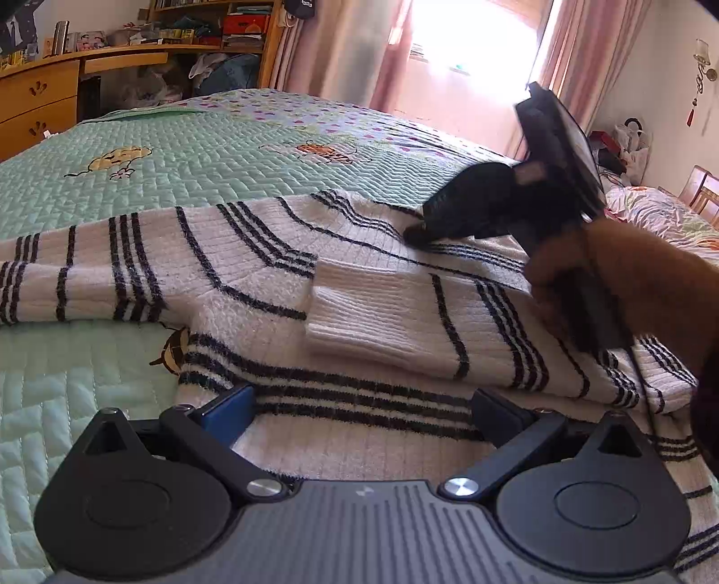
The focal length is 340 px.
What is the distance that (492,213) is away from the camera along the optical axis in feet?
0.66

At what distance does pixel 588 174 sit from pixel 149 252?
11.28 inches

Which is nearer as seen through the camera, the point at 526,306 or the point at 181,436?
the point at 181,436

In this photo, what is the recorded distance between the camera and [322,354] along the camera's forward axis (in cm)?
15.6

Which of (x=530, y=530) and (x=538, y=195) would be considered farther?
(x=538, y=195)

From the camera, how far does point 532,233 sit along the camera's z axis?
0.20 meters

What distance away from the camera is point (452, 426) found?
0.14m

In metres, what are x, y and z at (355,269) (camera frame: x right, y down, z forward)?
(-0.005, -0.025, 0.207)

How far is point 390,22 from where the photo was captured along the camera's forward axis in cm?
151.0

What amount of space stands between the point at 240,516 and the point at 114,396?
114 mm

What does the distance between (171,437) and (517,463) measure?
0.09 m

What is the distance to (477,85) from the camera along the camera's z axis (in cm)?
180.4

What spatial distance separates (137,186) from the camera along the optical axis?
27.4 cm

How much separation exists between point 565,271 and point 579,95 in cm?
236.1

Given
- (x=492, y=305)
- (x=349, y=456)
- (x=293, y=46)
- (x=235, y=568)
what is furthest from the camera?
(x=293, y=46)

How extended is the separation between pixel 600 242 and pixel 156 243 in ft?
0.92

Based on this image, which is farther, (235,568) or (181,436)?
(181,436)

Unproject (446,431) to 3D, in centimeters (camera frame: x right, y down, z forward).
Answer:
(3.6, 5.4, 13.9)

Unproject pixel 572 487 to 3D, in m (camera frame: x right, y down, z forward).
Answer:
(0.043, 0.036, 0.052)

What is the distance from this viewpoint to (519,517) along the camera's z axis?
4.7 centimetres

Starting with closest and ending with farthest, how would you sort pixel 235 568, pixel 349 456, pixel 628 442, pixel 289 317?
pixel 235 568 < pixel 628 442 < pixel 349 456 < pixel 289 317

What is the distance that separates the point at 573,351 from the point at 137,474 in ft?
0.78

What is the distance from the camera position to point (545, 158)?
0.16 metres
